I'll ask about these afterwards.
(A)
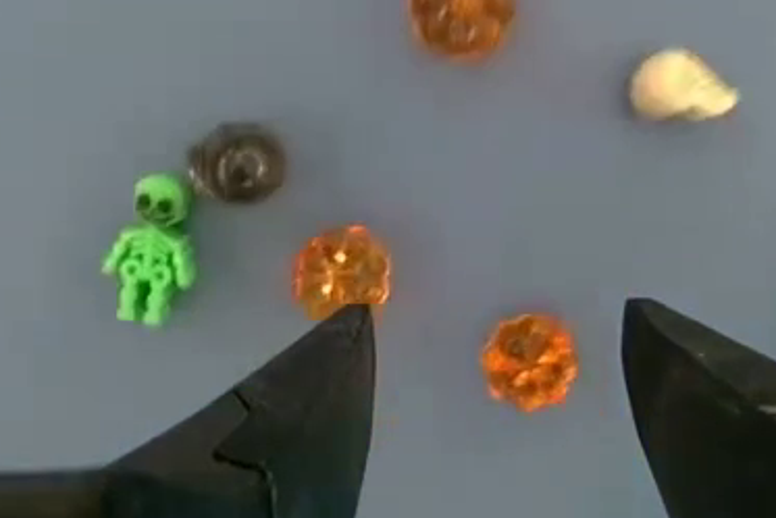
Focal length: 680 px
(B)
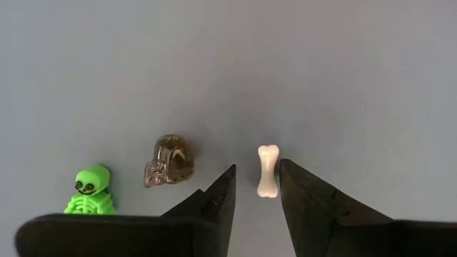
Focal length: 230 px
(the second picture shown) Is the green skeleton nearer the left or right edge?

left

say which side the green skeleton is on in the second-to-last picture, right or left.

left

